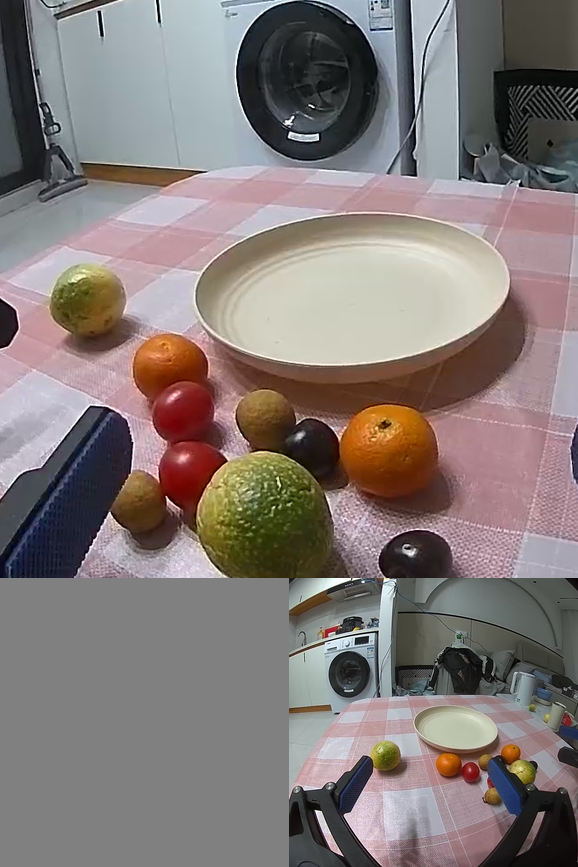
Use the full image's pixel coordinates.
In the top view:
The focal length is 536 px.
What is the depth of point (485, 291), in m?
0.33
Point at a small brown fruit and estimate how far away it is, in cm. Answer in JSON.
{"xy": [139, 502], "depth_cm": 18.6}
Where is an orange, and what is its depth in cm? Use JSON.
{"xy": [390, 449], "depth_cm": 20.0}
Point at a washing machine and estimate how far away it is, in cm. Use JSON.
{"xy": [314, 62], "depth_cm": 165.2}
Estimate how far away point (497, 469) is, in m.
0.22
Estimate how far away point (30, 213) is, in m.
2.16
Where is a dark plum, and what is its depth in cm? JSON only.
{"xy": [415, 562], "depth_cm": 16.1}
